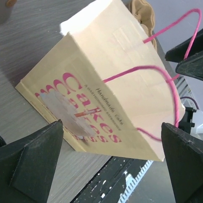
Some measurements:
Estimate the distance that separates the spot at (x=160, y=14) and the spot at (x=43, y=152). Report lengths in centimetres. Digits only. 77.5
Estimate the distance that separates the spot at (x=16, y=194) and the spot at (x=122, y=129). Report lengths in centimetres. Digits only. 19.3
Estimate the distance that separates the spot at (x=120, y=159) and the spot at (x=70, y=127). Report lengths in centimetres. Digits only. 23.4
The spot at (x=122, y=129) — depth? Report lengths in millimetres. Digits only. 261
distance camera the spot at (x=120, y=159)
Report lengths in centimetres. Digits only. 54.2
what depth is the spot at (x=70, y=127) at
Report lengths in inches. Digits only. 14.9
